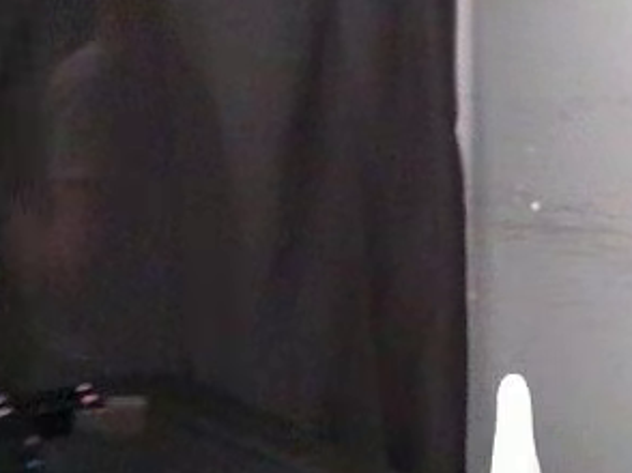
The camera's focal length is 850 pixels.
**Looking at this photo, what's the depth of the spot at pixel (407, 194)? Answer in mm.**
950 mm

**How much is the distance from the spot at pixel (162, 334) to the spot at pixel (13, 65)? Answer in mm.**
308 mm

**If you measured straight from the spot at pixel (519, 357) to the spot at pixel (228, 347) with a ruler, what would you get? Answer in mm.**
323 mm

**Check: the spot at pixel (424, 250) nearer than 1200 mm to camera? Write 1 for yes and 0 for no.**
1

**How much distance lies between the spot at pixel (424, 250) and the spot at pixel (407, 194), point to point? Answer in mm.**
66 mm

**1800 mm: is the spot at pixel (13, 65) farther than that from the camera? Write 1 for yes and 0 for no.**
0

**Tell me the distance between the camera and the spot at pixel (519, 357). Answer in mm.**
938 mm

